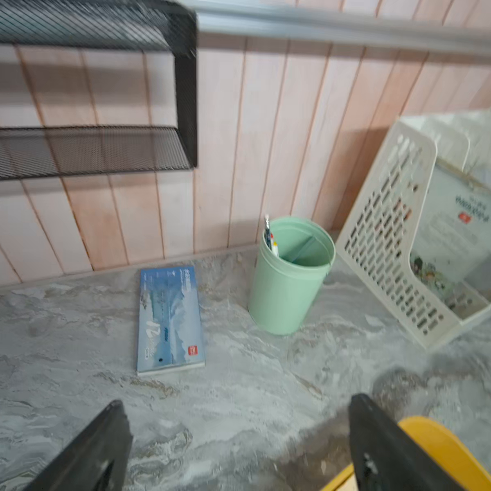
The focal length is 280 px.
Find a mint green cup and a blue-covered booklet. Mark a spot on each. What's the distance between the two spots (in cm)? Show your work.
Mint green cup: pixel (285, 287), depth ≈ 38.5 cm
Blue-covered booklet: pixel (170, 346), depth ≈ 40.9 cm
Difference across the image ≈ 18.6 cm
Depth difference = 40.9 − 38.5 = 2.4 cm
Distance = √(difference across the image² + depth difference²) = √(18.6² + 2.4²) = 18.8 cm
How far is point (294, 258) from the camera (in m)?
0.44
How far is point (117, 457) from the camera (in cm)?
8.5
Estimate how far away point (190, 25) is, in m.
0.24
